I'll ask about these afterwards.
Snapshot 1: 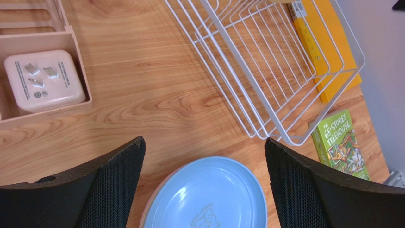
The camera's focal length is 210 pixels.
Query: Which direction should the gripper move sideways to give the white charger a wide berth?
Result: right
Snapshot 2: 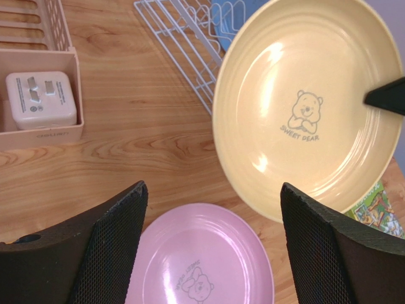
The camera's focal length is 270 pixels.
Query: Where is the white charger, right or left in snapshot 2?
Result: left
